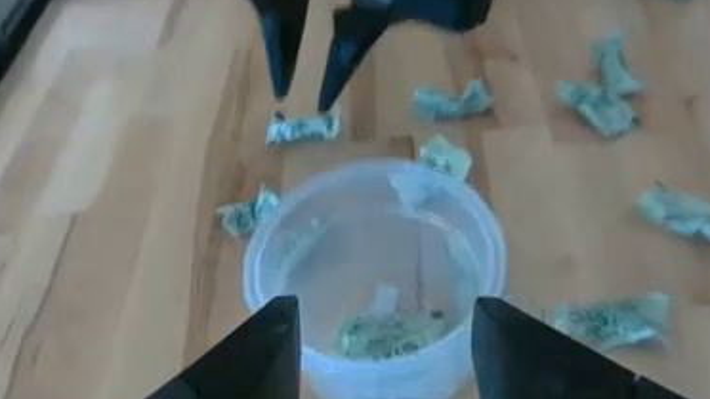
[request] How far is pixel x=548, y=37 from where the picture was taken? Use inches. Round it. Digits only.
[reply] 18
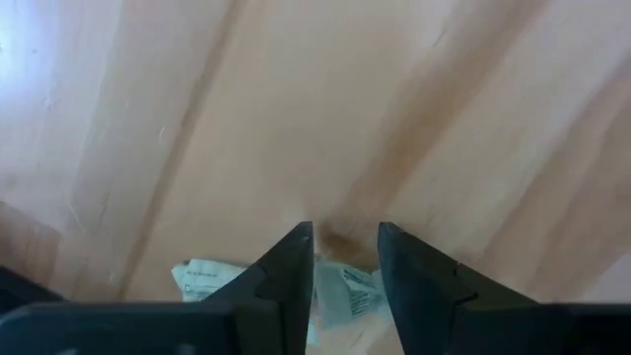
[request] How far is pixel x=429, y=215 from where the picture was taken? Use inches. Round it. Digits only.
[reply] 4
